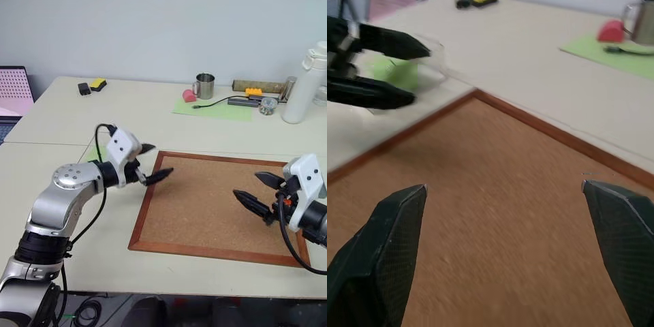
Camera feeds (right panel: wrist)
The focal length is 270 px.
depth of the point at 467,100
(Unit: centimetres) Looks like 38.0 cm.
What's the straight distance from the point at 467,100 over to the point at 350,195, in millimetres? They're about 199 mm apart.
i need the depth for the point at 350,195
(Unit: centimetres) 27.0 cm from the camera.
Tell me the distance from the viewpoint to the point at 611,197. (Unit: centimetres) The depth is 8.4 cm.
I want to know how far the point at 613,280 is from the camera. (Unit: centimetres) I'd say 8.3 cm.
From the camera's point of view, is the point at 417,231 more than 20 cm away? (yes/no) No.
